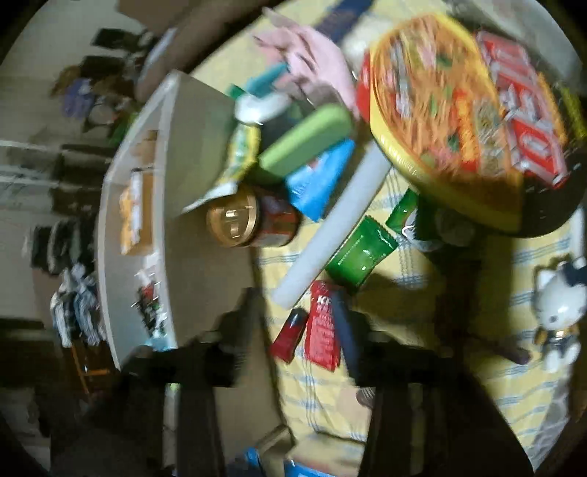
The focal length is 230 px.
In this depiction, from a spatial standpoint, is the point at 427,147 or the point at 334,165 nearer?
the point at 427,147

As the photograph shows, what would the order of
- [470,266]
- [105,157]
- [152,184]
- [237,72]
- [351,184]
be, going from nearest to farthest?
[470,266], [351,184], [237,72], [152,184], [105,157]

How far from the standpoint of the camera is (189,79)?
0.186 meters

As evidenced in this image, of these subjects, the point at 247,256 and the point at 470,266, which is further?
the point at 247,256

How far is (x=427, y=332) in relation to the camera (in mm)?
129

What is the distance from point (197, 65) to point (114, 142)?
47.69 inches

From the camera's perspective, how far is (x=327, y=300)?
17.3cm

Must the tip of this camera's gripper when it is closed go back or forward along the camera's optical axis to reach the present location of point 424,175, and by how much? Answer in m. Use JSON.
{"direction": "back", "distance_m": 0.038}

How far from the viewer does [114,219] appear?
34.4cm

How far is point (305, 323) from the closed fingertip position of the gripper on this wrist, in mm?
68

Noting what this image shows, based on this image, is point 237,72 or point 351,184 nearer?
point 351,184

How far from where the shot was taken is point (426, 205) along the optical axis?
0.421ft

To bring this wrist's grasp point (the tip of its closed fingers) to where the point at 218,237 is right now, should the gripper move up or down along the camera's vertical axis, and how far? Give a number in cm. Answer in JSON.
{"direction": "up", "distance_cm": 3.6}

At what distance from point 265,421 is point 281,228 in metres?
0.195

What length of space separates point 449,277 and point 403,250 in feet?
0.129

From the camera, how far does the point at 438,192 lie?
8.8cm

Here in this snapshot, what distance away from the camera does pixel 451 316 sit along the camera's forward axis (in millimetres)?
120

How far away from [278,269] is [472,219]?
0.531 feet

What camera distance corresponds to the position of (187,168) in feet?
0.573

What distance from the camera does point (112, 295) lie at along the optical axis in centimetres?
31.2

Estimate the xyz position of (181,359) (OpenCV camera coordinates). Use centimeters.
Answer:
(-4.0, 4.4, 6.6)

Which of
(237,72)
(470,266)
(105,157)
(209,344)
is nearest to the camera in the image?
(209,344)

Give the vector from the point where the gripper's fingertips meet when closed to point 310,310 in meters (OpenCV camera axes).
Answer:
(0.015, 0.025, 0.053)

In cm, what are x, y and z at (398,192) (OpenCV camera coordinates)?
(7.7, -3.2, 14.9)

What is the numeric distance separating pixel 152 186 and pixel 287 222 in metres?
0.281

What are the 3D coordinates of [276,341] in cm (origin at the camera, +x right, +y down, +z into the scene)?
(-1.4, 9.5, 19.1)

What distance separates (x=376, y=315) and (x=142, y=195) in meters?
0.360
